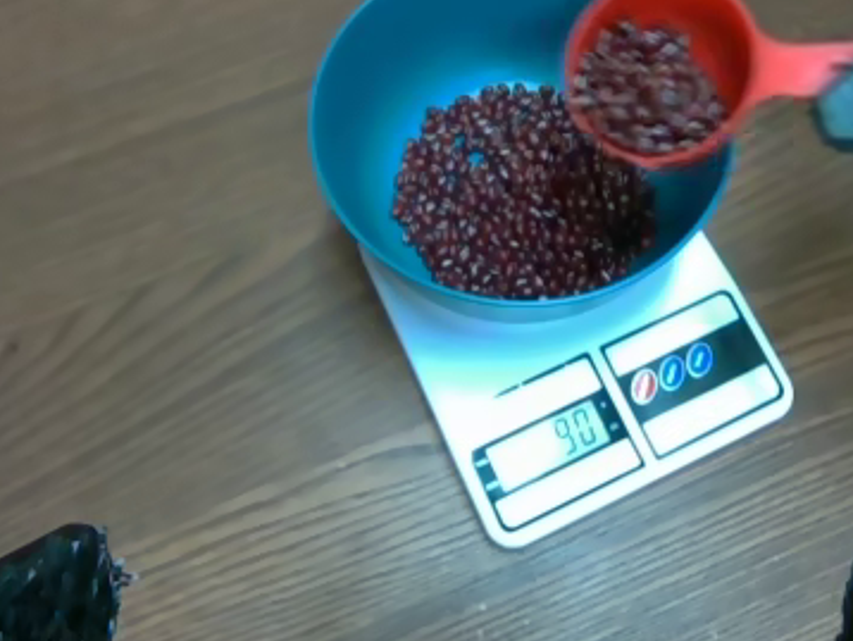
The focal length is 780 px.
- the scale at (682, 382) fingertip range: 26.6 cm
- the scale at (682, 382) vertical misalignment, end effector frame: 11.5 cm down
